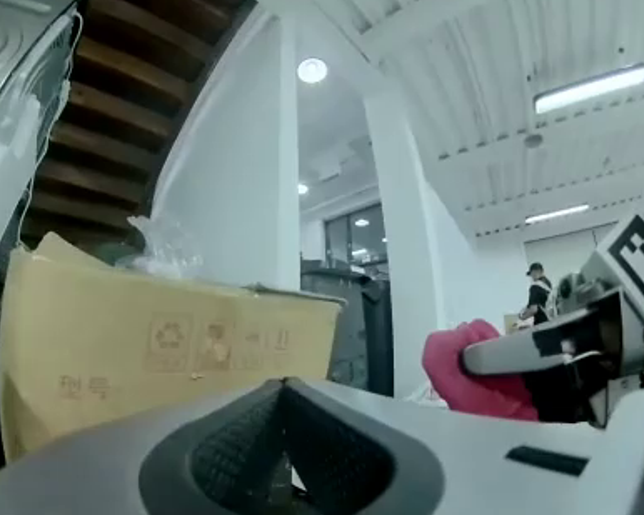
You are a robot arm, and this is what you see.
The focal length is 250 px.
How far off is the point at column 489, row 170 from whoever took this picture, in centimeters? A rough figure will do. 313 cm
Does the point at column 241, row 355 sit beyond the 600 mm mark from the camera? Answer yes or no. no
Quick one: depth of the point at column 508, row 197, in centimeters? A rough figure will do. 385 cm
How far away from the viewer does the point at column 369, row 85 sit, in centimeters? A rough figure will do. 164 cm
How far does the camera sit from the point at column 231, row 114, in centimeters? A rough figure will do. 119 cm
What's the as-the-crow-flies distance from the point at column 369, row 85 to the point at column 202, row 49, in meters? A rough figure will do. 1.16 m
